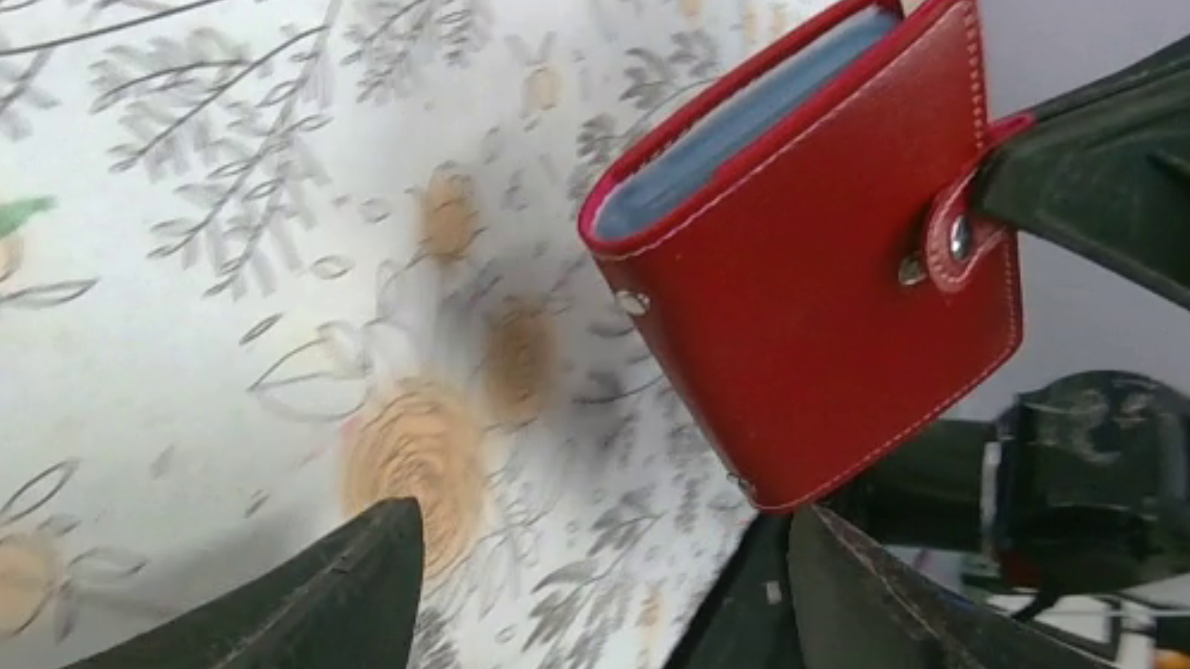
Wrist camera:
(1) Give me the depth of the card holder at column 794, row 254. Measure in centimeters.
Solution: 17.2 centimeters
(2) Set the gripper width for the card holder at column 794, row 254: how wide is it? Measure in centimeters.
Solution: 8.6 centimeters
